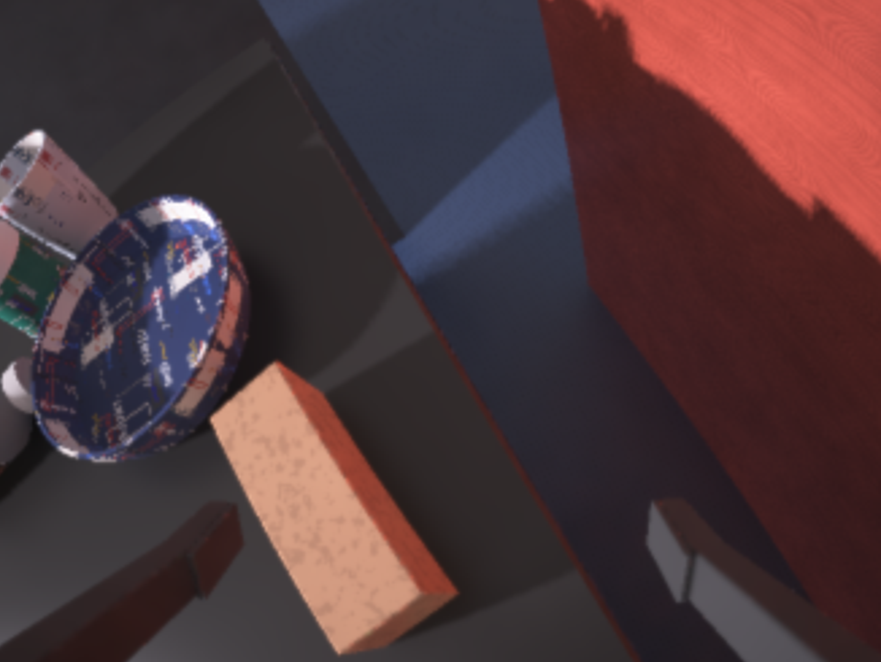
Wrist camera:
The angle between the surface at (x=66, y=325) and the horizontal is 76°.
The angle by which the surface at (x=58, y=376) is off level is 75°.
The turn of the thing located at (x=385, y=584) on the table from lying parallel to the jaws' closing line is 54°.
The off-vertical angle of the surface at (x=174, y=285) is 90°.
